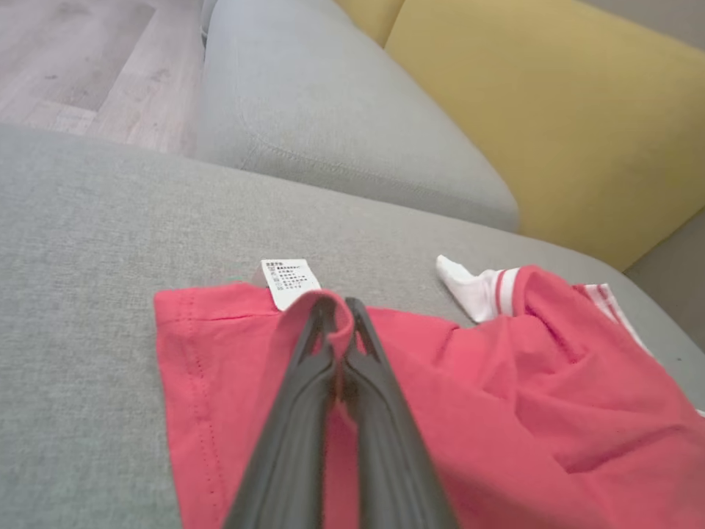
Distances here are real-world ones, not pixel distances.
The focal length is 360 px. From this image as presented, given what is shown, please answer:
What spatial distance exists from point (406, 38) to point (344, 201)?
47.24 inches

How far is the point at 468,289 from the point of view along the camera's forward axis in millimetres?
273

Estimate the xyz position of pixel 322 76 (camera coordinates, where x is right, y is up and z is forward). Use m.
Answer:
(-0.053, 0.337, 0.656)

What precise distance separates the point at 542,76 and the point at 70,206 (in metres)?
0.872

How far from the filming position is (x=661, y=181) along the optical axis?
0.633 metres

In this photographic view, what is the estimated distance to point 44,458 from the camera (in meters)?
0.116

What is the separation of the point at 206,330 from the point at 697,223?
0.974 m

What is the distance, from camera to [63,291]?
0.162 m

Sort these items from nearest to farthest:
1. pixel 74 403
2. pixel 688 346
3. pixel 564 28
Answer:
pixel 74 403, pixel 688 346, pixel 564 28

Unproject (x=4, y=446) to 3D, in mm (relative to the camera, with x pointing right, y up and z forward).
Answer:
(-123, -64, 114)

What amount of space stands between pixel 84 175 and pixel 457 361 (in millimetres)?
264

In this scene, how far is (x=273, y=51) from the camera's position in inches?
26.66

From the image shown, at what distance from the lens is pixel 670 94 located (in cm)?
57.4

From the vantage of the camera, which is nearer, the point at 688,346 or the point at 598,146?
the point at 688,346

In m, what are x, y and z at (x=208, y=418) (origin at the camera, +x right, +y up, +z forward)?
(-0.059, -0.064, 0.143)

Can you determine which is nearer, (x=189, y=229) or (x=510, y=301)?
(x=189, y=229)

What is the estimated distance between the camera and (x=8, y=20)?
1.083 metres

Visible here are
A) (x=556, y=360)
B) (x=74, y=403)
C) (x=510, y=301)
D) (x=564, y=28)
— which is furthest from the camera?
(x=564, y=28)

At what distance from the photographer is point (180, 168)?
0.282m

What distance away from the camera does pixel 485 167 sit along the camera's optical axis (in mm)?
725

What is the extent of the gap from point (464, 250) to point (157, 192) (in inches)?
11.01

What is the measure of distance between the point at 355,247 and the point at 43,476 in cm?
22.2
